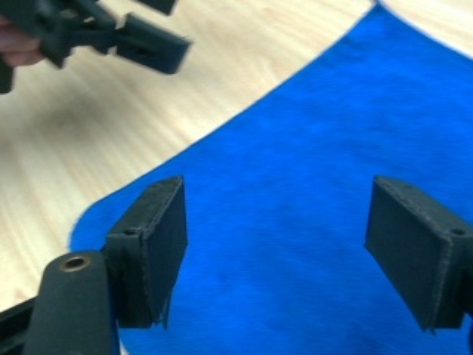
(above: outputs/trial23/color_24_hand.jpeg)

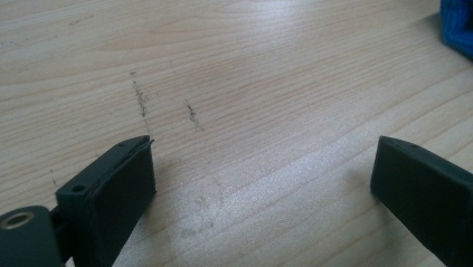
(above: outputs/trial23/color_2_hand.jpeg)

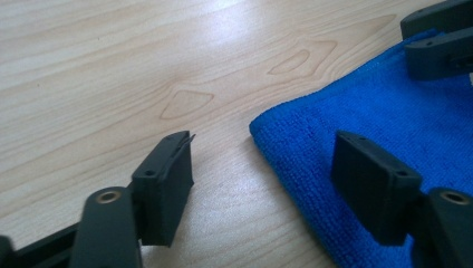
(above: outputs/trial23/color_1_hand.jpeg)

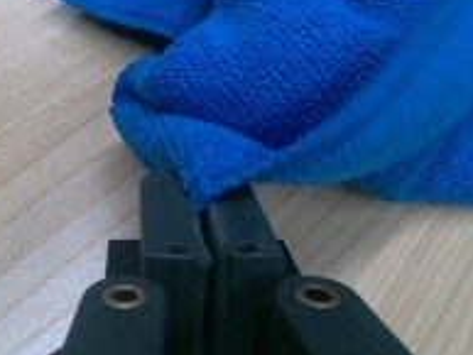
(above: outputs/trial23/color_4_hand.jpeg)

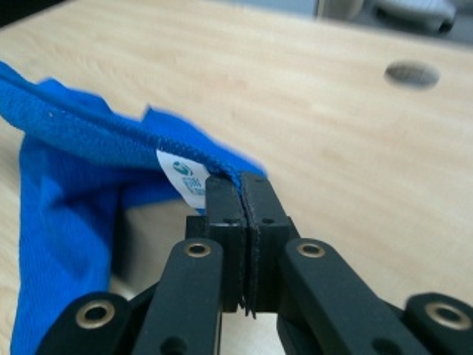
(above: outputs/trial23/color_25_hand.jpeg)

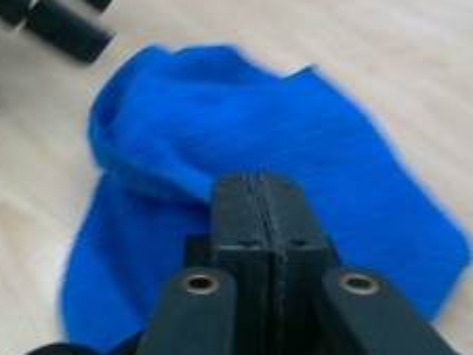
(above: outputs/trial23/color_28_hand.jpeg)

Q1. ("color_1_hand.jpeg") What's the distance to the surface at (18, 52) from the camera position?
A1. ~13.2 centimeters.

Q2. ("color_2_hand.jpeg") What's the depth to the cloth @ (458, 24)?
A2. ~12.7 centimeters.

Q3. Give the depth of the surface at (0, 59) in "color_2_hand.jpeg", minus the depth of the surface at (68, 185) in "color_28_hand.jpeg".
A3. -8.5 centimeters.

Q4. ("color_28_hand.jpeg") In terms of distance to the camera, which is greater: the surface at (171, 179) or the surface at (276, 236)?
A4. The surface at (171, 179).

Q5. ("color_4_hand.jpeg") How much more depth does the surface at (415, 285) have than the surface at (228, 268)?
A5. ~7.4 centimeters.

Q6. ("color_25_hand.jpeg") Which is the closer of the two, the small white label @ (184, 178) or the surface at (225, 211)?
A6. The surface at (225, 211).

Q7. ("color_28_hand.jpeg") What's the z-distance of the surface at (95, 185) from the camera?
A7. ~21.7 centimeters.

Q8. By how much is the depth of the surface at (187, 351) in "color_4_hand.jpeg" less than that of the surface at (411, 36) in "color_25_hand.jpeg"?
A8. 155.4 centimeters.

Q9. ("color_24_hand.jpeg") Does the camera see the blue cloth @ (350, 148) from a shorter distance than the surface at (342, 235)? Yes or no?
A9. No.

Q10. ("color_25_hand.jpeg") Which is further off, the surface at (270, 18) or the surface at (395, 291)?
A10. The surface at (270, 18).

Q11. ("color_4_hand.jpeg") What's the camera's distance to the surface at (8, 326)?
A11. ~11.9 centimeters.

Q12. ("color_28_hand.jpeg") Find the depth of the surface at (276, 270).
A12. ~8.1 centimeters.

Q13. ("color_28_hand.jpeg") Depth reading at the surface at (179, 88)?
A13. ~23.6 centimeters.

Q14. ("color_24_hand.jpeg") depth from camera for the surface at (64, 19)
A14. ~16.8 centimeters.

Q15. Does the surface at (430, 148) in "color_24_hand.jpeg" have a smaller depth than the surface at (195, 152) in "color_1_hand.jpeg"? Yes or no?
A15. No.

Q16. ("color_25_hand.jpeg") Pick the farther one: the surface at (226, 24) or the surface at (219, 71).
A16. The surface at (226, 24).

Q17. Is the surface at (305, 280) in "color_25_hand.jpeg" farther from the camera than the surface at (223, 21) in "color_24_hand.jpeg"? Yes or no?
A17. No.

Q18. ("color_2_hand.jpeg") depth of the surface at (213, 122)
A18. ~11.3 centimeters.

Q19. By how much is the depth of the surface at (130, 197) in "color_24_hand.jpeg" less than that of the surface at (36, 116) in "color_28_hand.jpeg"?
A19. 3.7 centimeters.

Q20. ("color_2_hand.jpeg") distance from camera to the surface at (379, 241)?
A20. ~8.9 centimeters.

